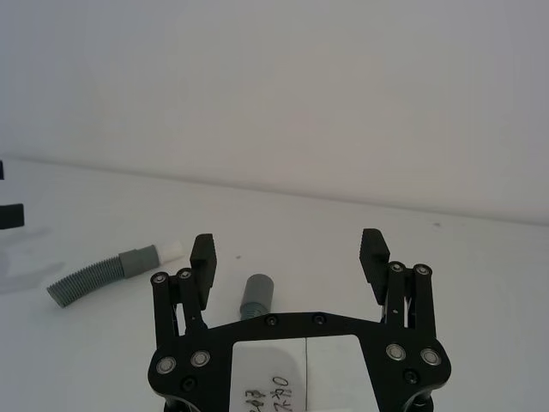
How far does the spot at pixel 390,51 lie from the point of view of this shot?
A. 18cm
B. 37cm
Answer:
B.
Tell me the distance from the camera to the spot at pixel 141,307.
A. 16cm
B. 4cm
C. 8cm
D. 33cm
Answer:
D.
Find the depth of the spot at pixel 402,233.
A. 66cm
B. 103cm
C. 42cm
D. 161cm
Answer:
C.
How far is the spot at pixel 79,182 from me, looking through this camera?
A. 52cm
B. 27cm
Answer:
A.
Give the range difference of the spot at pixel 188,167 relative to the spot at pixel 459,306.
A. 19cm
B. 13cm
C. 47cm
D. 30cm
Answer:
A.
